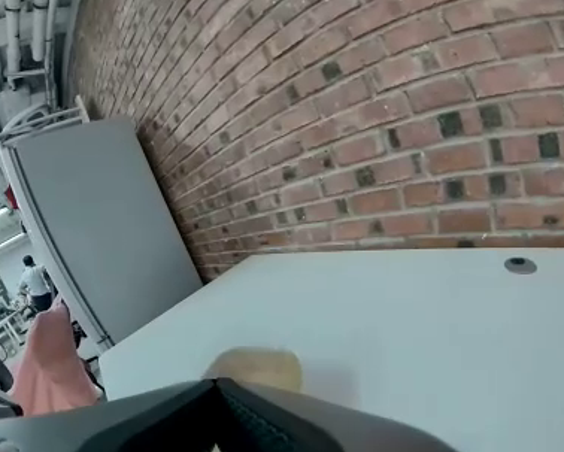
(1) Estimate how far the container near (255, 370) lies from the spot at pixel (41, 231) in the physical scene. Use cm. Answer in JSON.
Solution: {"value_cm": 83.6}
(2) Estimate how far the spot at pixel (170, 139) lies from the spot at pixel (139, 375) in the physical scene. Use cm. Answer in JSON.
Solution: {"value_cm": 86.1}
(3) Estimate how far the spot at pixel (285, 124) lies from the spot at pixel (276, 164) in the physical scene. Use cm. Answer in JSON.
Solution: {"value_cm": 11.0}
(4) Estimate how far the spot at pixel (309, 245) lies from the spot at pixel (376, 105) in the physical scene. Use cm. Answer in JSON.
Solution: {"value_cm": 38.7}
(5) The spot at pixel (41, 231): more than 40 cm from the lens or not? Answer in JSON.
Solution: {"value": true}
